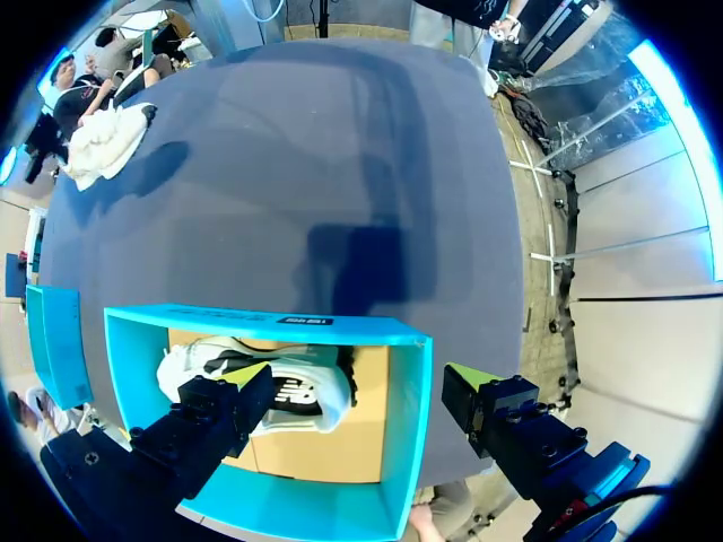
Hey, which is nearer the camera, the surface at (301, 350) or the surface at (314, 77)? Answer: surface at (301, 350)
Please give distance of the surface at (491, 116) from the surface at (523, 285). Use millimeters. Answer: 357
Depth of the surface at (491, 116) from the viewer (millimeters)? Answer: 368
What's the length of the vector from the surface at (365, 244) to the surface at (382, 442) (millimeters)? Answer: 300
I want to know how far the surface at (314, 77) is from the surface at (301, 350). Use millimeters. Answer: 495
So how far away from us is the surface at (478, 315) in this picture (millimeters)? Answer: 332
